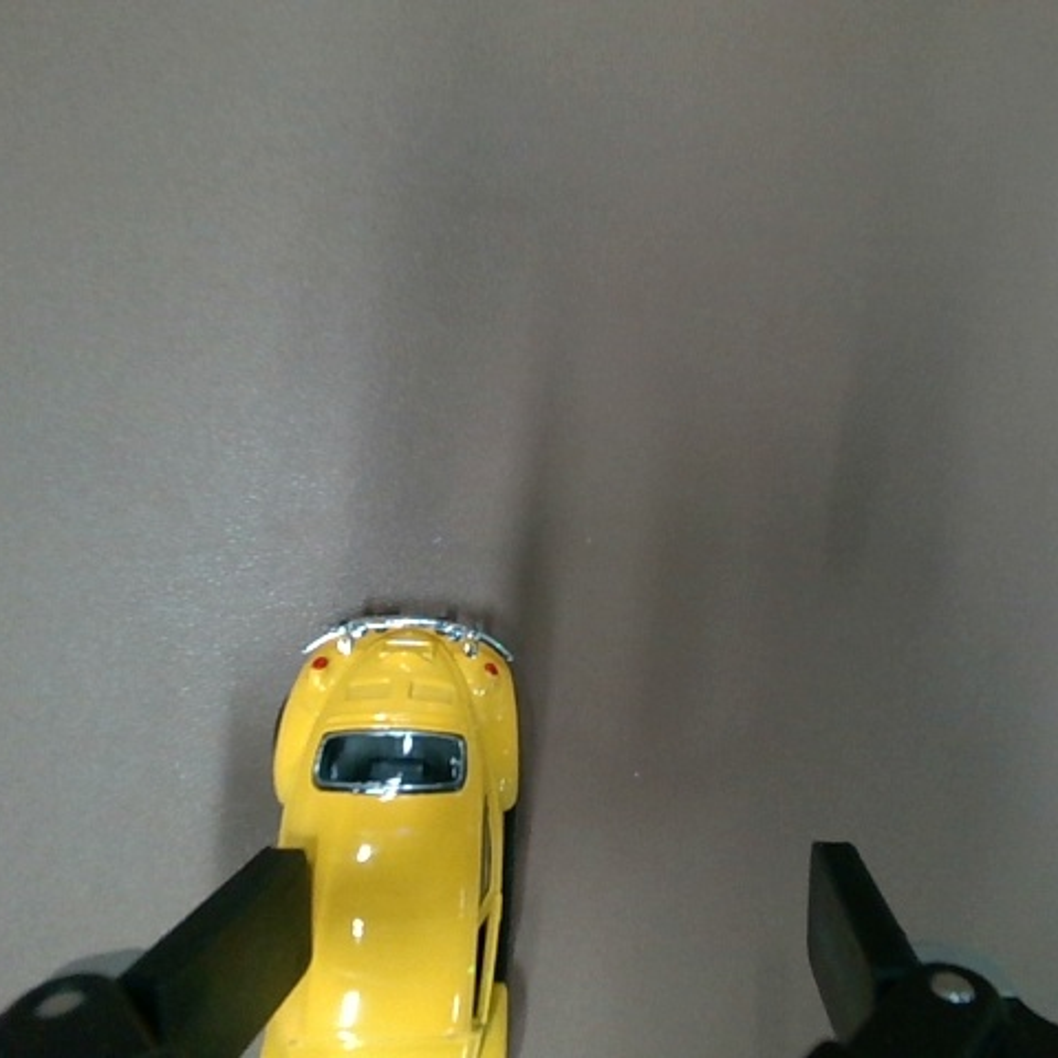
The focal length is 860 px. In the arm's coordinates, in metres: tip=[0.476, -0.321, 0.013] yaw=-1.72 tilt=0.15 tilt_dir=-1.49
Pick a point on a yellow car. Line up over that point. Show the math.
Yellow car: pixel (395, 728)
Where the gripper would land: (554, 825)
Gap right in the image: about -0.029 m
Gap up in the image: about 0.030 m
Image right, in the arm's axes = (cos(yaw), sin(yaw)) = (cos(-1.72), sin(-1.72)) = (-0.149, -0.989)
Image up, in the arm's axes = (-sin(yaw), cos(yaw)) = (0.989, -0.149)
Move = gap right * image right + gap up * image up = -0.029 * (-0.149, -0.989) + 0.030 * (0.989, -0.149) = (0.034, 0.024) m
Goal = tip + move = (0.476, -0.321) + (0.034, 0.024) = (0.510, -0.297) m
Distance to move = sqrt(0.034^2 + 0.024^2) = 0.042 m
Lined up already (within 0.02 m)? 0.042 >= 0.02, so no
